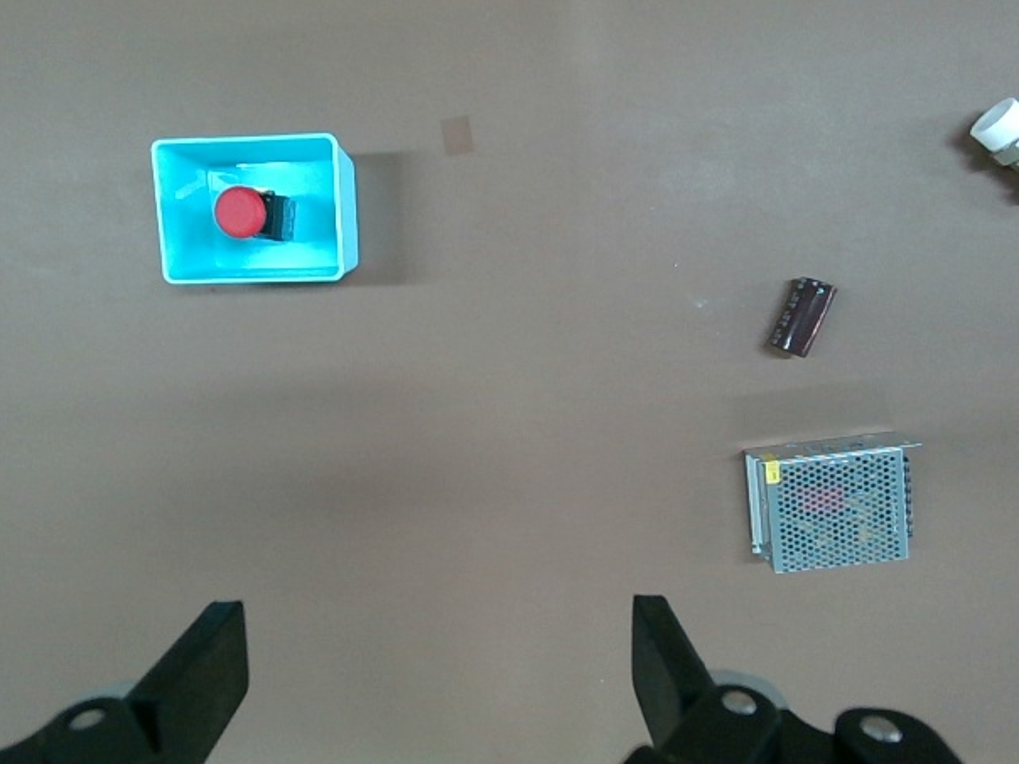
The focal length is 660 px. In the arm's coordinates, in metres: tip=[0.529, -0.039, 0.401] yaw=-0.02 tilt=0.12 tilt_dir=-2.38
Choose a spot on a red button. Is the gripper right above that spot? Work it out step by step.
Red button: at (240, 208)
Spot straight below the gripper: (514, 356)
Gap right in the image ≈ -0.198 m
Gap up in the image ≈ 0.124 m
Image right, in the arm's axes = (cos(yaw), sin(yaw)) = (cos(-0.02), sin(-0.02)) = (1.000, -0.020)
Image up, in the arm's axes = (-sin(yaw), cos(yaw)) = (0.020, 1.000)
Move = gap right · image right + gap up · image up = -0.198 · (1.000, -0.020) + 0.124 · (0.020, 1.000) = (-0.196, 0.128) m
Target = tip + move = (0.529, -0.039) + (-0.196, 0.128) = (0.333, 0.089) m
Distance to move = √((-0.196)² + 0.128²) = 0.234 m
Lined up (within 0.02 m)? 0.234 ≥ 0.02, so no
